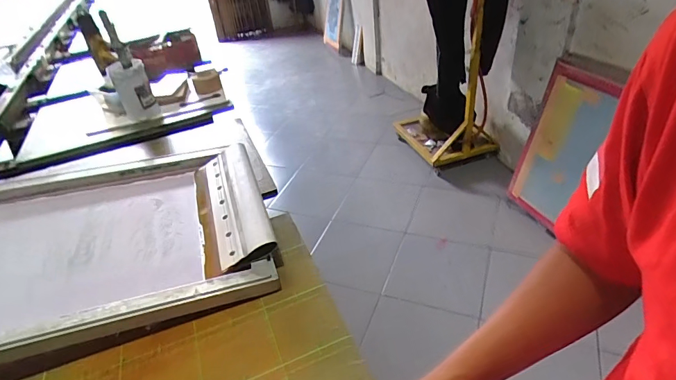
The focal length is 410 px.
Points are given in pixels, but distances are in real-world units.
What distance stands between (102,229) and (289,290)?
0.385 m

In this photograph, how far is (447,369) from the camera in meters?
0.412

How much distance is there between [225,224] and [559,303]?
20.73 inches

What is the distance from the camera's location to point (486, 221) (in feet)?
6.490

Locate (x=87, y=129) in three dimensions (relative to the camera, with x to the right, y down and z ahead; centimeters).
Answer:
(-82.8, -20.1, 136.1)

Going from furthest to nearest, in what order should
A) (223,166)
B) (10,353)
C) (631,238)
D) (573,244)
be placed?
(223,166) > (10,353) > (573,244) > (631,238)

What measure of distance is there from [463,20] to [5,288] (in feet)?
5.598

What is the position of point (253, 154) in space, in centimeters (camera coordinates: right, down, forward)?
(-20.1, -8.5, 98.3)

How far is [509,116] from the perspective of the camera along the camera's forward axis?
220.1 centimetres

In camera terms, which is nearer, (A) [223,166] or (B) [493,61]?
(A) [223,166]

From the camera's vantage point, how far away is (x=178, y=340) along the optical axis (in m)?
0.584

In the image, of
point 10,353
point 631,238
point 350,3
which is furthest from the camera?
point 350,3

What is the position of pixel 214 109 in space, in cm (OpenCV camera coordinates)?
(-36.3, -23.6, 121.6)

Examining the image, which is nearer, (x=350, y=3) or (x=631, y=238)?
(x=631, y=238)

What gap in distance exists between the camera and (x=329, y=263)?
1823 millimetres

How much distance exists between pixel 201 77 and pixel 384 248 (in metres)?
1.118

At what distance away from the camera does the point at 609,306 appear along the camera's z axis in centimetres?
41.6

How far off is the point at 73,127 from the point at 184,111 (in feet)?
1.443

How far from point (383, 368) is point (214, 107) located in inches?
44.37

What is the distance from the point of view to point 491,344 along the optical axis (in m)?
0.411

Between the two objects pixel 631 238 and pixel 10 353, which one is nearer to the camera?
pixel 631 238

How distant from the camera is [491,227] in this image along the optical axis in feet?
6.411

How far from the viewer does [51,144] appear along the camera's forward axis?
4.698 feet
